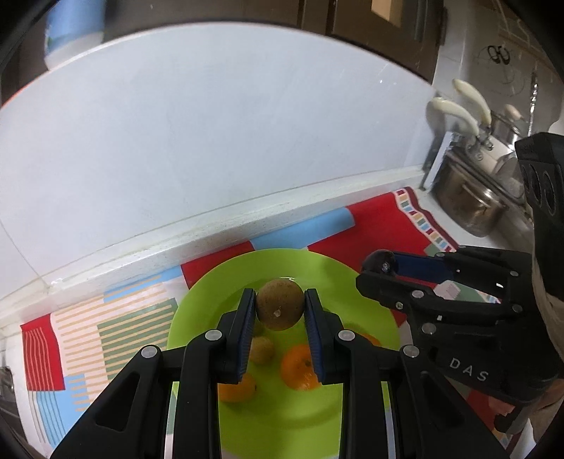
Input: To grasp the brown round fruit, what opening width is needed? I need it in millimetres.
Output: Approximately 25 mm
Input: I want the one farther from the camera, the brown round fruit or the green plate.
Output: The green plate
